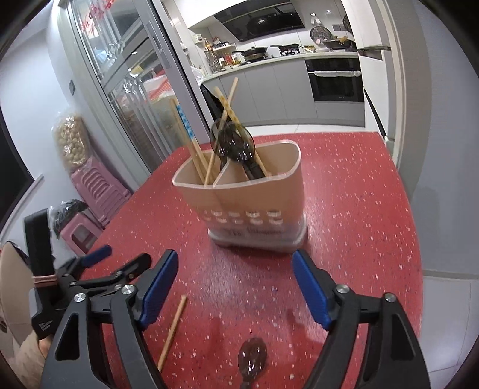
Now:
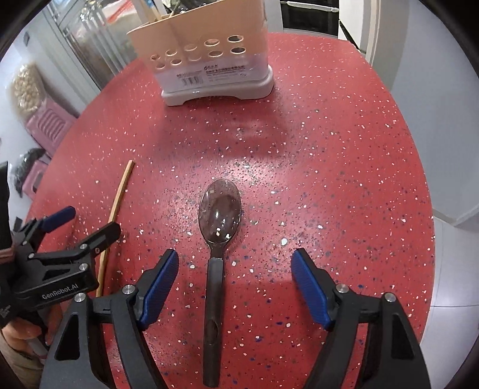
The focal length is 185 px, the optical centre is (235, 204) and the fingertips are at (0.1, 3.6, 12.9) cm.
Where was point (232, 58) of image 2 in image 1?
[271, 226]
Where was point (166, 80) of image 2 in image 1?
[212, 227]
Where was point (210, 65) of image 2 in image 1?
[251, 228]
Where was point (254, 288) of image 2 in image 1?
out of view
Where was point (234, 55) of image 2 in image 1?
[272, 224]
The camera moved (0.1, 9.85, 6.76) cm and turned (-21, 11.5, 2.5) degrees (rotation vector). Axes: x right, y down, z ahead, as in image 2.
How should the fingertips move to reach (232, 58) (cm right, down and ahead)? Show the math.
In image 1: (271, 226)
Lens distortion: too large to triangulate
Depth ≈ 15.0 cm
Right of the camera ≈ -0.2 cm
Down from the camera ≈ -15.4 cm
From the fingertips = (right, down, depth) - fingertips = (-0.2, -15.4, 15.0) - (0.1, 3.6, 12.9) = (-0.3, -19.0, 2.1) cm
Would the fingertips close on that exact spot? no
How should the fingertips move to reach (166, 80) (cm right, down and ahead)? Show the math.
In image 1: (212, 227)
Lens distortion: too large to triangulate
Depth ≈ 18.5 cm
Right of the camera ≈ -8.8 cm
Down from the camera ≈ -15.8 cm
From the fingertips = (right, down, depth) - fingertips = (-8.8, -15.8, 18.5) - (0.1, 3.6, 12.9) = (-8.9, -19.4, 5.6) cm
Would the fingertips close on that exact spot? no
